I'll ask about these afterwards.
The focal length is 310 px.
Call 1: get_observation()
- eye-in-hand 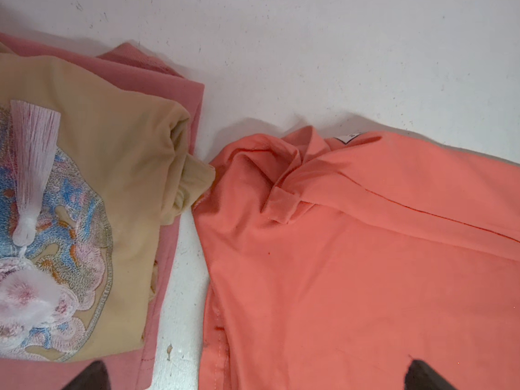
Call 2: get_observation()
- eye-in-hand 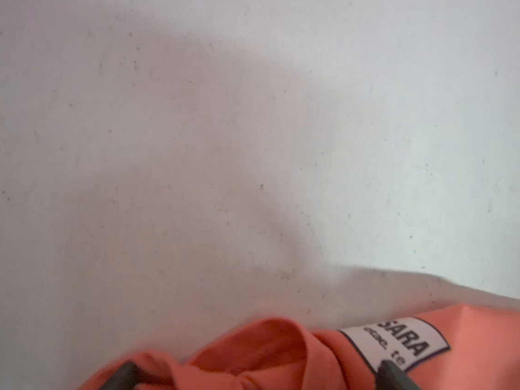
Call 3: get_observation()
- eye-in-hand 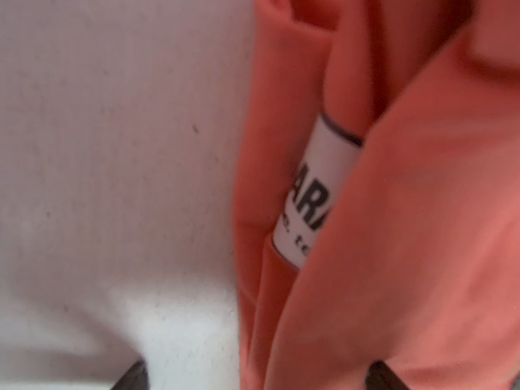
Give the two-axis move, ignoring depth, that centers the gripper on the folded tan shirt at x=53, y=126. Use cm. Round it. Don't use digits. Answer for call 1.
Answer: Eleven centimetres to the left / five centimetres up
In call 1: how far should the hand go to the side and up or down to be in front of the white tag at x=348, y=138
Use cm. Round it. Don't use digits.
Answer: Eight centimetres to the right / two centimetres up
